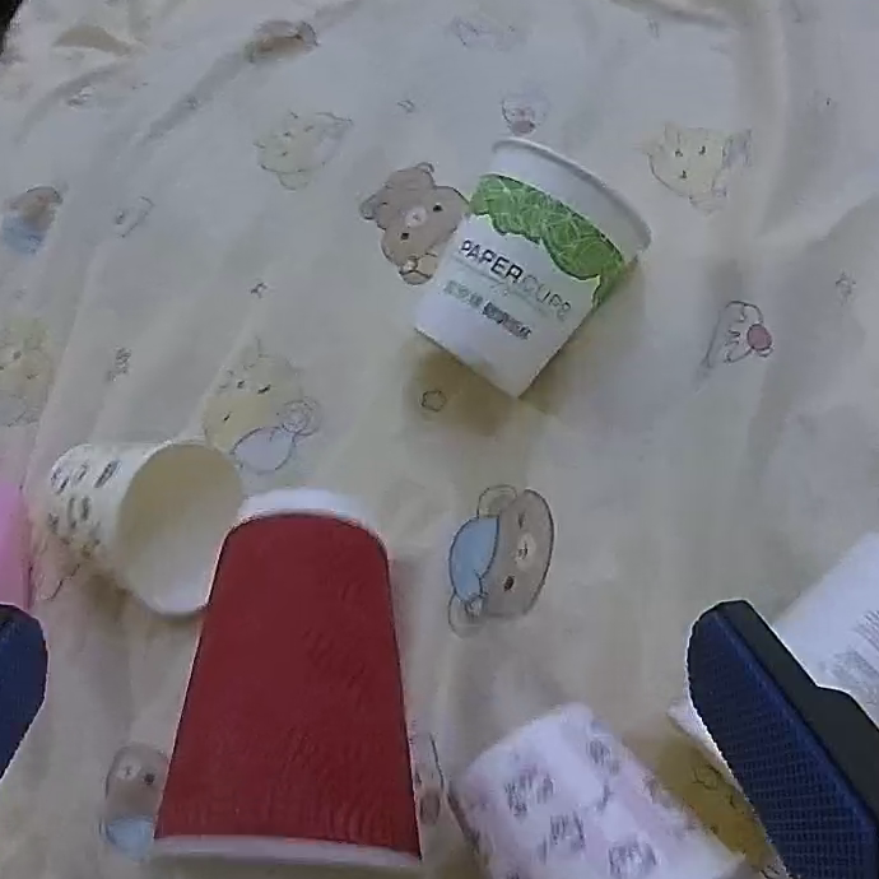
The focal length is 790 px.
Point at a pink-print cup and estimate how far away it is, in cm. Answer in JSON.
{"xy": [582, 827], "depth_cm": 17.6}
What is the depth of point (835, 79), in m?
0.317
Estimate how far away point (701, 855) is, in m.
0.164
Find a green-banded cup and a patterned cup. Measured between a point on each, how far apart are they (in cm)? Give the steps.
Green-banded cup: at (533, 268), depth ≈ 27.1 cm
Patterned cup: at (143, 521), depth ≈ 28.0 cm
Gap across the image ≈ 16.9 cm
Depth gap = 28.0 − 27.1 = 0.9 cm
Straight-line distance = √(gap across the image² + depth gap²) = √(16.9² + 0.9²) = 16.9 cm
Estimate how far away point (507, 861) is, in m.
0.182
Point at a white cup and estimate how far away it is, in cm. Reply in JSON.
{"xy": [863, 636], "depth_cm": 16.9}
